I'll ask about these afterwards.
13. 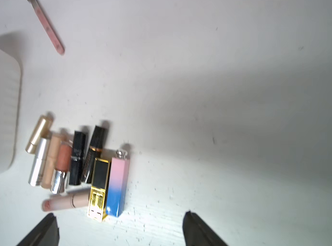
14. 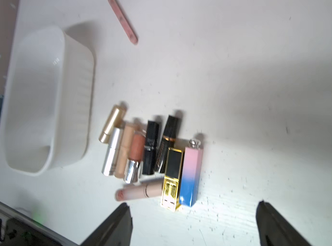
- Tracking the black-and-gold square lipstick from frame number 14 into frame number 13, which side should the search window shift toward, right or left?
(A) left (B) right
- (A)
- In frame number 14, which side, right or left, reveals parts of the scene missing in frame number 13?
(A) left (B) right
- (A)
